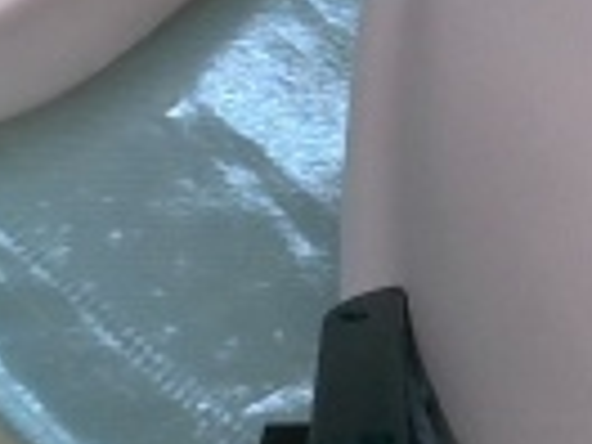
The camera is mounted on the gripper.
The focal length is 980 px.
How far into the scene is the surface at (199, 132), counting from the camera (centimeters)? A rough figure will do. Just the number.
18
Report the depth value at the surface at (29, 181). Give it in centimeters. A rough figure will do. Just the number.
18
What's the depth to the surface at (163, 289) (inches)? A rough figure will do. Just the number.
7
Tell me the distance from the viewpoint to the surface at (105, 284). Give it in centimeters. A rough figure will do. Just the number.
17
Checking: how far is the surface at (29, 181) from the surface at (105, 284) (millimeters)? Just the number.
24
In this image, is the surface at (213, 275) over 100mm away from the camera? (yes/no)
Yes
